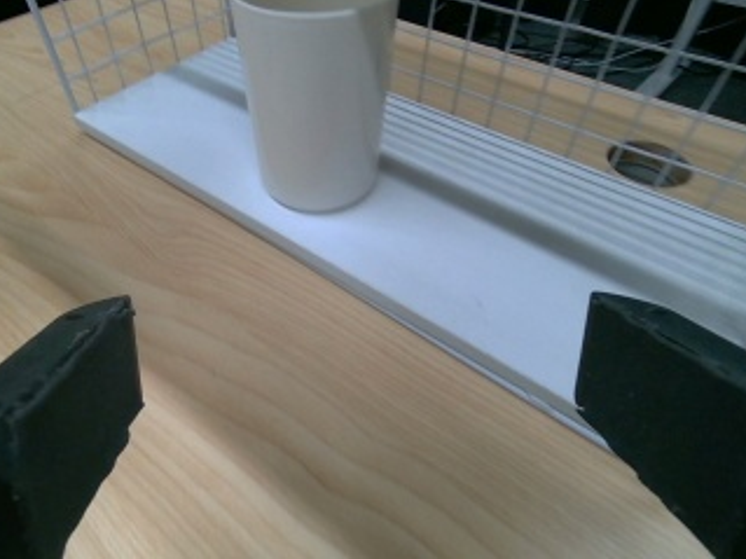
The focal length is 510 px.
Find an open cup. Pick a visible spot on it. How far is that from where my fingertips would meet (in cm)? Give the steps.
Where the fingertips would meet: at (354, 317), depth ~ 11.2 cm
Open cup: at (316, 97), depth ~ 21.4 cm
Ahead = object depth - fingertip depth = 21.4 - 11.2 = 10.2 cm
Right of the fingertips ~ -0.8 cm
Down from the fingertips ~ -8.6 cm
Total distance = sqrt(ahead**2 + right**2 + down**2) = sqrt(10.2**2 + (-0.8)**2 + (-8.6)**2) = 13.4 cm
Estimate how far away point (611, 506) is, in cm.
18.7
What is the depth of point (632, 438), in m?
0.078
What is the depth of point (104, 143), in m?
0.345
